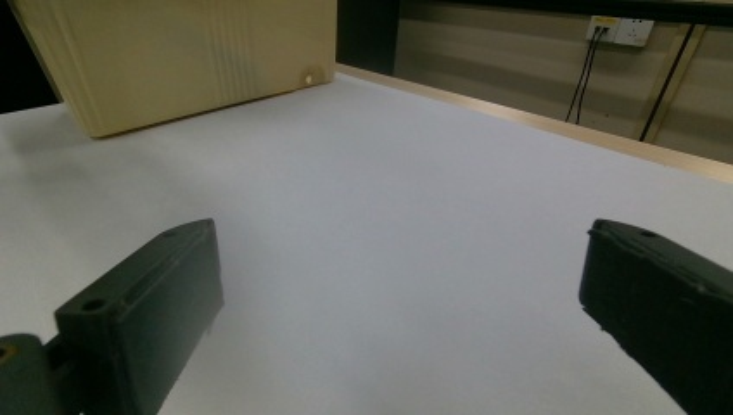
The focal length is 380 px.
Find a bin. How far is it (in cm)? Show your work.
Position in the image: (173, 61)
Endpoints: (45, 69), (334, 69)
Apparent size = 334 - 45 = 289 px
True size: about 33.0 cm
Depth = focal length * true size / apparent size = 380 * 33.0 / 289 = 43.4 cm
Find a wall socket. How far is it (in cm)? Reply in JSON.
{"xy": [612, 30], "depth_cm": 115.0}
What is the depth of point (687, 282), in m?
0.065
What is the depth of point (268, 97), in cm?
50.2
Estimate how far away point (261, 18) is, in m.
0.442
